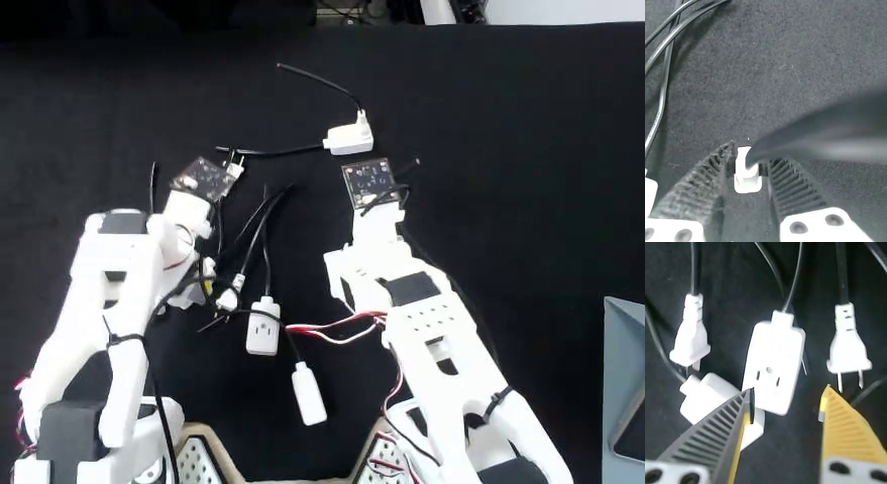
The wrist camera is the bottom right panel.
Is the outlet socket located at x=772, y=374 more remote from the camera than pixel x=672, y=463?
yep
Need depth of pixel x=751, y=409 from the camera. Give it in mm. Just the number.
119
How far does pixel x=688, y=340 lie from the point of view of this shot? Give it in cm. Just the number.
13
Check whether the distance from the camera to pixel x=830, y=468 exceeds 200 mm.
nope
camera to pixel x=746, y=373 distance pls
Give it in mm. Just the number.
128
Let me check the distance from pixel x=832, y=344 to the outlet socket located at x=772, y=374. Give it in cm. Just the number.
4
